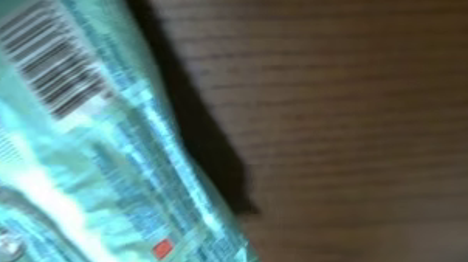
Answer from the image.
1. Would tapping the barcode from the left move it closer to the middle of the image?
(A) yes
(B) no
A
2. Is the barcode more or less of a hazard to an arm working on the left side of the view than to one on the right?
(A) more
(B) less
A
